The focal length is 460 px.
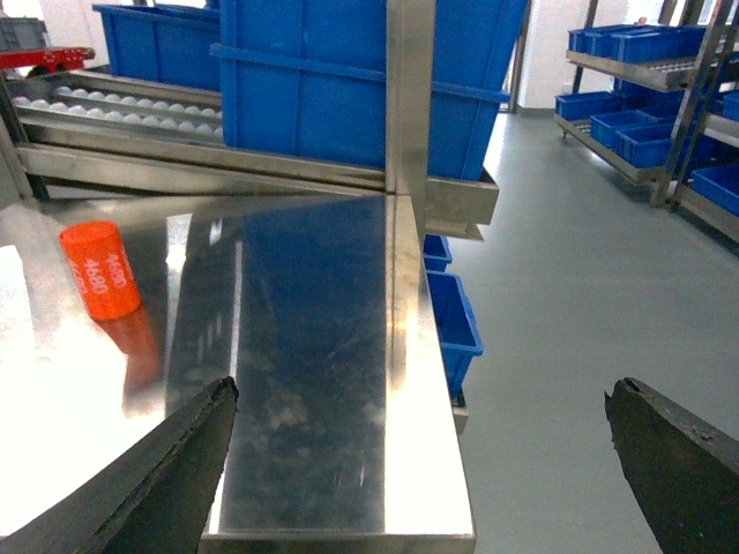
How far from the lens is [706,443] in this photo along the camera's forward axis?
0.07 metres

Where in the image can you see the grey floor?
(579, 290)

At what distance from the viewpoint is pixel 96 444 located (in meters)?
0.31

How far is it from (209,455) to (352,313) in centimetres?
36.0

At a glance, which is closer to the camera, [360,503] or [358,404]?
[360,503]

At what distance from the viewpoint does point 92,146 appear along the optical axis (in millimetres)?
745

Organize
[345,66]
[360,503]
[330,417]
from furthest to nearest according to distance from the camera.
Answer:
[345,66] > [330,417] > [360,503]

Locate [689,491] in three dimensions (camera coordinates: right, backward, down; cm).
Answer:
(5.2, -7.6, 3.4)

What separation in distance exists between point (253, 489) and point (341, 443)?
62 millimetres

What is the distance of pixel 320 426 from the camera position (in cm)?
32.2

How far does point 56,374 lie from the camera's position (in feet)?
1.22

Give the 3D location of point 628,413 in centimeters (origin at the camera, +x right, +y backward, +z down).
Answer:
(5.0, -9.2, 2.6)

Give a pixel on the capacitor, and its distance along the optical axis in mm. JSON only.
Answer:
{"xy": [102, 270], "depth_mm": 411}

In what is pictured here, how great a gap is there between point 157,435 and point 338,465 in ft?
0.76

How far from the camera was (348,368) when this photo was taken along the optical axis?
1.235 feet

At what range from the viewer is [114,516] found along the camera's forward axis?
6.5cm

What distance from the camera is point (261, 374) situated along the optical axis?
1.217ft

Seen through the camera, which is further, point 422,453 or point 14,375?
point 14,375

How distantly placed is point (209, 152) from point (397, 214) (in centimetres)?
33.1
